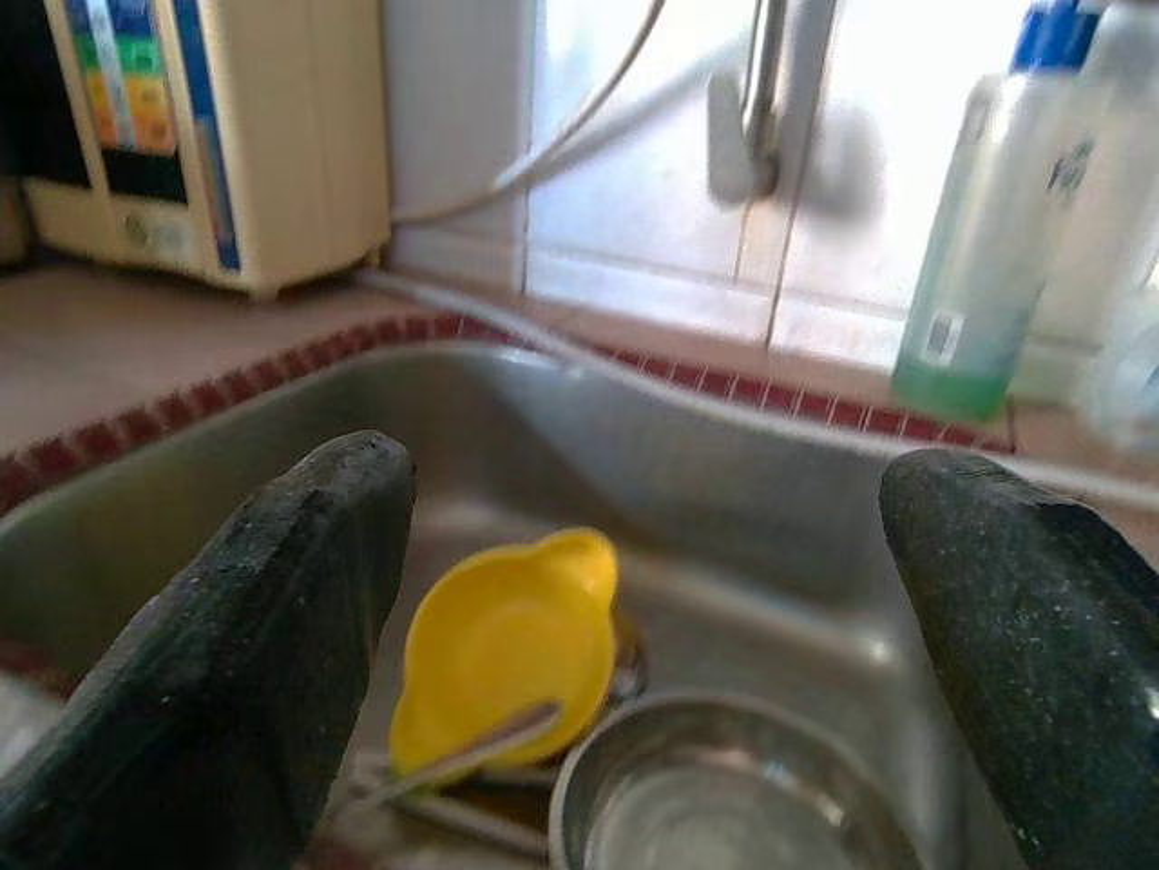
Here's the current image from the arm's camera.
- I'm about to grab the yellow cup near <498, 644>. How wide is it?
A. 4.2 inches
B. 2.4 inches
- A.
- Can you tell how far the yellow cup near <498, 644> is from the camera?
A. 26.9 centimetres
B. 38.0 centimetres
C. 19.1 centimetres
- B.
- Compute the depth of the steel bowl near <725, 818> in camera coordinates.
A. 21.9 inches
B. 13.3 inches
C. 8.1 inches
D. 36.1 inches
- B.
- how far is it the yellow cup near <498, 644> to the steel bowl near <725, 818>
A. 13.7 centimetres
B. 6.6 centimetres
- A.
